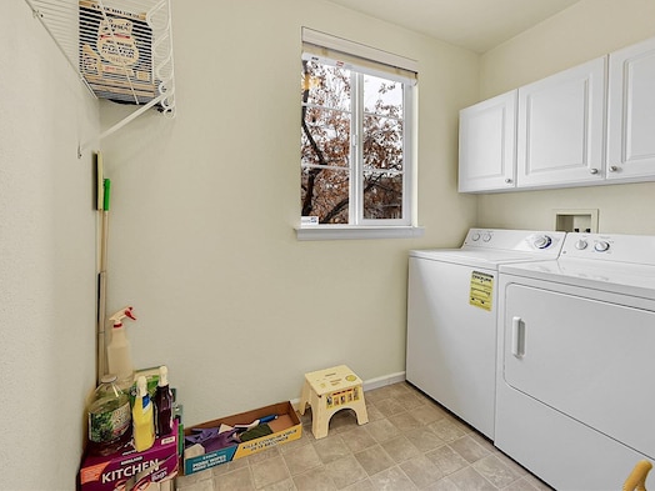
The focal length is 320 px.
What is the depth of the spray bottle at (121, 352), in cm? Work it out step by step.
Edges: (126, 306), (121, 387)
Physical size: about 36.4 cm
Size in pixels = sqrt((126 - 121)^2 + (387 - 306)^2) = 81 px
Depth = focal length * physical size / size in pixels = 320 * 36.4 / 81 = 143.8 cm
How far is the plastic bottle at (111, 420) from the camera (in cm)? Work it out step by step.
Edges: (107, 374), (107, 454)
Physical size: about 31.0 cm
Size in pixels = 454 - 374 = 80 px
Depth = focal length * physical size / size in pixels = 320 * 31.0 / 80 = 124.0 cm
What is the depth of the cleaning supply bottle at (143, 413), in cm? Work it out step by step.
Edges: (141, 375), (144, 451)
Physical size: about 29.8 cm
Size in pixels = sqrt((144 - 141)^2 + (451 - 375)^2) = 76 px
Depth = focal length * physical size / size in pixels = 320 * 29.8 / 76 = 125.5 cm
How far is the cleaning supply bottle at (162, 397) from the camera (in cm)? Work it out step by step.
Edges: (162, 366), (162, 438)
Physical size: about 31.1 cm
Size in pixels = 438 - 366 = 72 px
Depth = focal length * physical size / size in pixels = 320 * 31.1 / 72 = 138.2 cm
